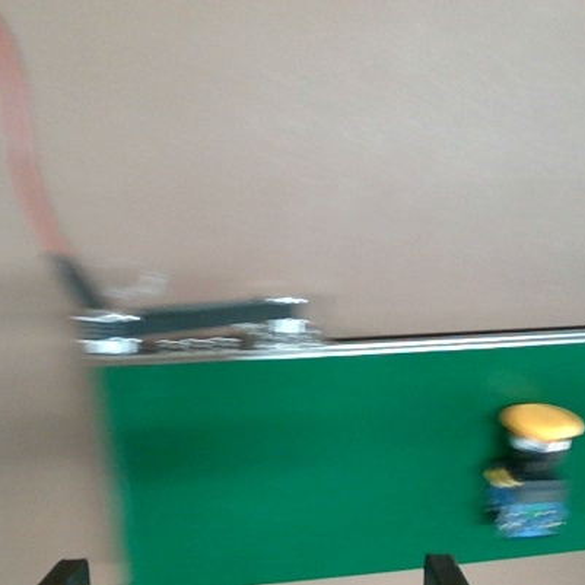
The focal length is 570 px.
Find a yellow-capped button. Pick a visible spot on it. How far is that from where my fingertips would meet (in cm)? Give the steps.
Where the fingertips would meet: pixel (260, 570), depth ≈ 16.4 cm
Yellow-capped button: pixel (536, 422), depth ≈ 34.0 cm
Ahead = object depth − fingertip depth = 34.0 − 16.4 = 17.6 cm
Right of the fingertips ≈ 15.5 cm
Down from the fingertips ≈ -2.3 cm
Total distance = √(ahead² + right² + down²) = √(17.6² + 15.5² + (-2.3)²) = 23.6 cm
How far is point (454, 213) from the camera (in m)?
0.38
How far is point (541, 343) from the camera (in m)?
0.34
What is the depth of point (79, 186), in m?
0.35
